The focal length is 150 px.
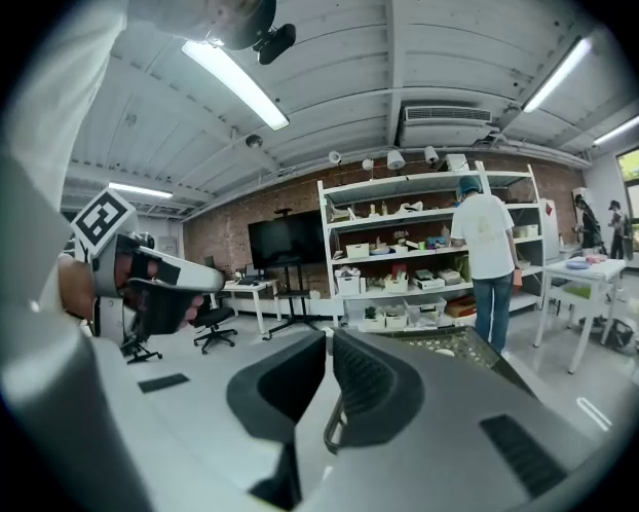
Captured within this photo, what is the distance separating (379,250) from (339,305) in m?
1.188

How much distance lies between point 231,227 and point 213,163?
1384 mm

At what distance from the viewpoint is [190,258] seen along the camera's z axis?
385.4cm

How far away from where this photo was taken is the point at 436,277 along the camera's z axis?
1.488 metres

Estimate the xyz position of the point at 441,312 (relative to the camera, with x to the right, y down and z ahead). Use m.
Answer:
(1.273, 0.595, 1.322)

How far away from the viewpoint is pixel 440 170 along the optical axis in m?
1.583

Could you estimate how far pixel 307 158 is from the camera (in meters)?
2.655

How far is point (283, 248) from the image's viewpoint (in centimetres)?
217.4

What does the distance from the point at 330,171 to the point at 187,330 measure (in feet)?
12.521

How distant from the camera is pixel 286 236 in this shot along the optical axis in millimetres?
2150

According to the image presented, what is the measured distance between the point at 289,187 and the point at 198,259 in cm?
324.7

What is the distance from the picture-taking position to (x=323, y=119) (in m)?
1.729

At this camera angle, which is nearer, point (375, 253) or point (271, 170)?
point (375, 253)

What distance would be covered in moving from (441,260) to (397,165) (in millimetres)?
1438

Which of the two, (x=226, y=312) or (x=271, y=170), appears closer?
(x=226, y=312)

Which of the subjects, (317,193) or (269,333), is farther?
(317,193)

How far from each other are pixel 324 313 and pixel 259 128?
297.7cm

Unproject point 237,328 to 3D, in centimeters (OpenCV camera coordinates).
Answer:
(-143.9, 127.3, 242.1)

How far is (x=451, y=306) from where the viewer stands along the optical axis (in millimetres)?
1503

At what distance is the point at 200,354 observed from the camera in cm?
157.2

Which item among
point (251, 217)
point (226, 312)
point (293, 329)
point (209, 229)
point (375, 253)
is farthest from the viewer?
point (209, 229)

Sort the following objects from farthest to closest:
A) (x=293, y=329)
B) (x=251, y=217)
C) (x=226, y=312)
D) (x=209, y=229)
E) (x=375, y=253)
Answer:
(x=209, y=229), (x=251, y=217), (x=293, y=329), (x=226, y=312), (x=375, y=253)

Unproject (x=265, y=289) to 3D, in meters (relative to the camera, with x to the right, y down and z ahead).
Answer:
(-0.985, 0.610, 2.726)
